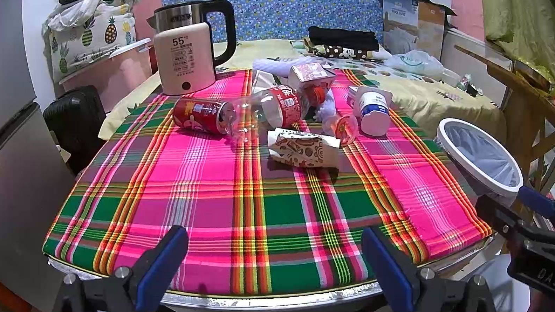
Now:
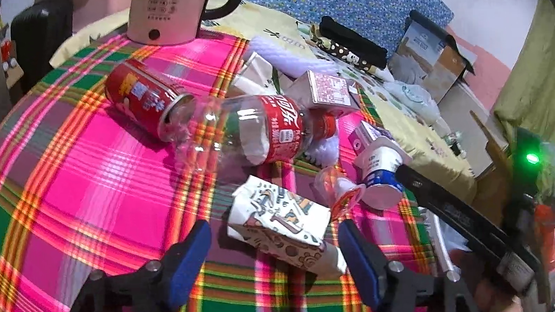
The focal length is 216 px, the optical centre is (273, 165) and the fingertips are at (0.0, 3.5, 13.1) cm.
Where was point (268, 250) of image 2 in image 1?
[298, 161]
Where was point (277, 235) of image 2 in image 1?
[295, 142]
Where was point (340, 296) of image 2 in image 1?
[360, 184]
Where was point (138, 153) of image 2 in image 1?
[207, 144]
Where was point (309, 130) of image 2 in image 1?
[304, 97]
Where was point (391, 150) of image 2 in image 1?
[372, 92]
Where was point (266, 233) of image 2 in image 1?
[290, 145]
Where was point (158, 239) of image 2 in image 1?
[231, 175]
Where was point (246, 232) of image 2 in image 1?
[280, 150]
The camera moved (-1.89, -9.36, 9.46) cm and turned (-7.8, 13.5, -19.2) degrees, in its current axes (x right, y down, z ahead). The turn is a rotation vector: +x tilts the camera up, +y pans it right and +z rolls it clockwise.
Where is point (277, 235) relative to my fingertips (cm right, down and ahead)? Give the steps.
In image 1: (295, 142)
Lens distortion: small
With the camera's turn undone = (295, 142) rotated by (7.8, -13.5, 19.2) degrees = (256, 112)
Shift in y = 112 - 235 = -123 px
Pixels from centre = 112 - 165 = -53 px
Depth = (focal length × move down - pixels from centre × move ahead) / shift = (216 × (-9.36) - (-53) × 9.46) / (-123) = (-2021.76 - (-501.38)) / (-123) = -1520.38 / (-123) = 12.4 cm
Right of the camera ≈ 0.2 cm
Down from the camera ≈ 4.2 cm
Offset = (right, down, depth) - fingertips = (0.2, 4.2, 12.4) - (0.0, 3.5, 13.1) = (0.2, 0.7, -0.7) cm
Would the fingertips close on that exact spot? yes
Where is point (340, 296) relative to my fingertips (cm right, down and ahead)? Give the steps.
In image 1: (360, 184)
Lens distortion: too large to triangulate
Estimated depth ≈ 14.4 cm
Right of the camera ≈ 5.3 cm
Down from the camera ≈ 10.5 cm
Offset = (right, down, depth) - fingertips = (5.3, 10.5, 14.4) - (0.0, 3.5, 13.1) = (5.3, 7.0, 1.3) cm
Would the fingertips close on that exact spot? no
